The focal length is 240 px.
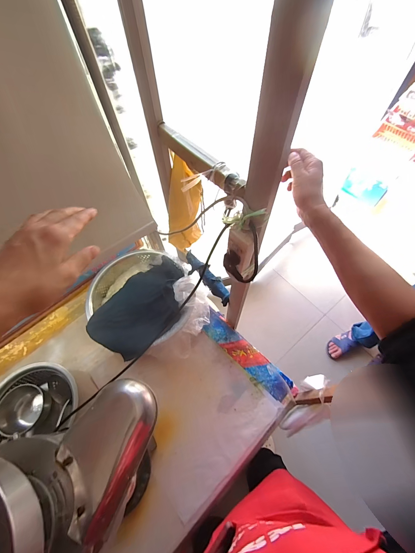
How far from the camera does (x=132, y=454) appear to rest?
1.388ft

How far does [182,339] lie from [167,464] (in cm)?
38.8

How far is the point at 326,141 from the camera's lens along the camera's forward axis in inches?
70.92

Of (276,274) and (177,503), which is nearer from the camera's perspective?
(177,503)

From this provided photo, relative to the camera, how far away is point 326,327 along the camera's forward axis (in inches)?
57.43

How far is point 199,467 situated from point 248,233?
0.751 metres

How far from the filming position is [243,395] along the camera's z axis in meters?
0.831

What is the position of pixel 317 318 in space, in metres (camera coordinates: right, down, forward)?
(0.705, 0.271, 1.511)

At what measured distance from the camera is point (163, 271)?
0.972 m

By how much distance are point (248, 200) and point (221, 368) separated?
0.658 m

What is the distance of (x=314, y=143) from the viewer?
1.857 meters

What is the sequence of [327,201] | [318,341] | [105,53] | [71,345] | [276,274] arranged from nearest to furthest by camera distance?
[105,53] → [71,345] → [318,341] → [276,274] → [327,201]

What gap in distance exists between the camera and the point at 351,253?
36.3 centimetres

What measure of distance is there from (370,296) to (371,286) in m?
0.015

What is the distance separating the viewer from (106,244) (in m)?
0.708

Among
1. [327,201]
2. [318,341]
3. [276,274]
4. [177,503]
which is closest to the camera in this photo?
[177,503]

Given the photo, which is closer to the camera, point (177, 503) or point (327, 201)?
point (177, 503)

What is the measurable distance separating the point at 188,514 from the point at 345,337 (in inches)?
46.35

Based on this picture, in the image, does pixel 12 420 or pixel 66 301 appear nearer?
pixel 12 420

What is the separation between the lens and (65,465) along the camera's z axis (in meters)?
0.381

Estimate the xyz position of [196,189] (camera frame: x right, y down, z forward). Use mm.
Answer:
(-31, -250, 672)

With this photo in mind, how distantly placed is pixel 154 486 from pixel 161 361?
14.08 inches

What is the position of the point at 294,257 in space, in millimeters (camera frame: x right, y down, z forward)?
(606, -132, 1639)
